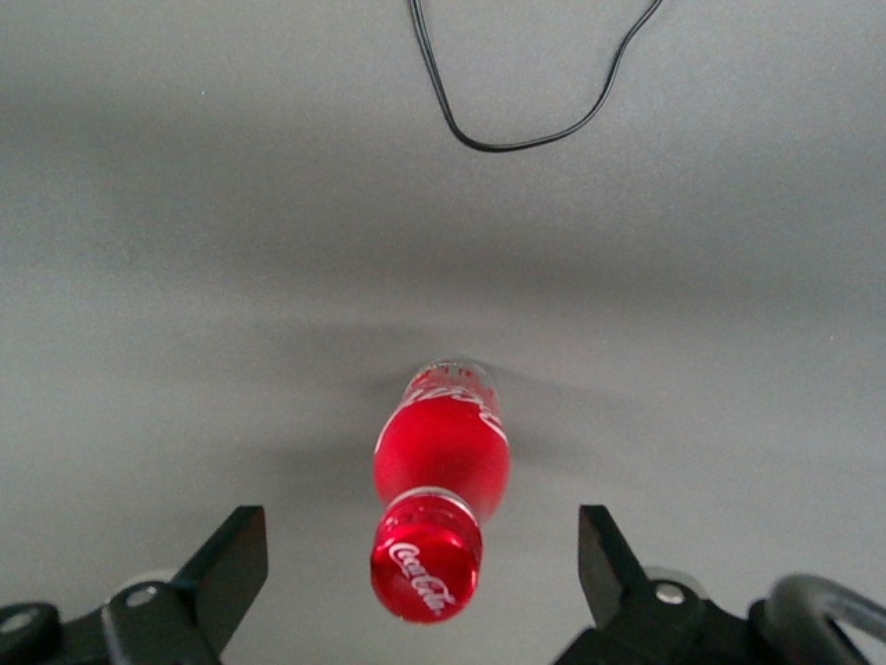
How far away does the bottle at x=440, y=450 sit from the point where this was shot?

Roughly 17.9cm

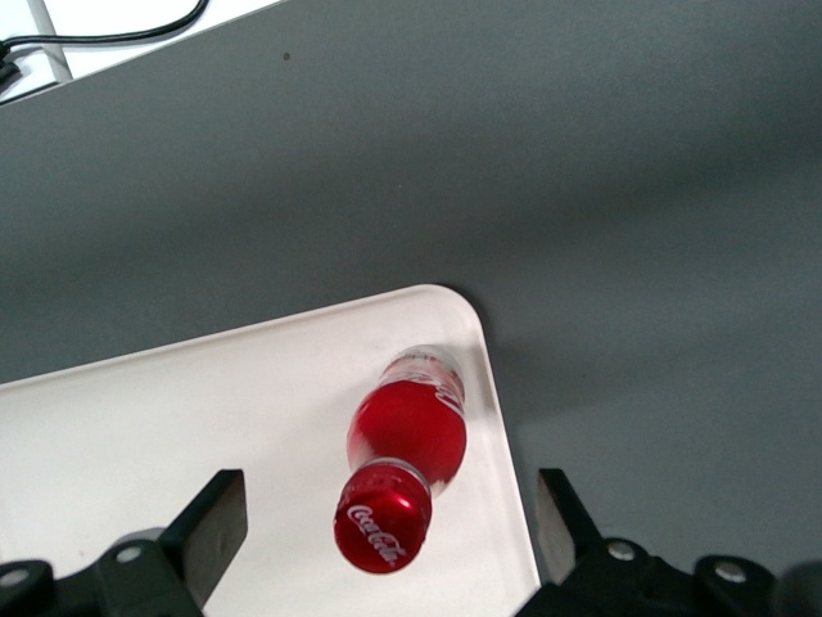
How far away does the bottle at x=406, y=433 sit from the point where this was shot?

Roughly 19.2cm

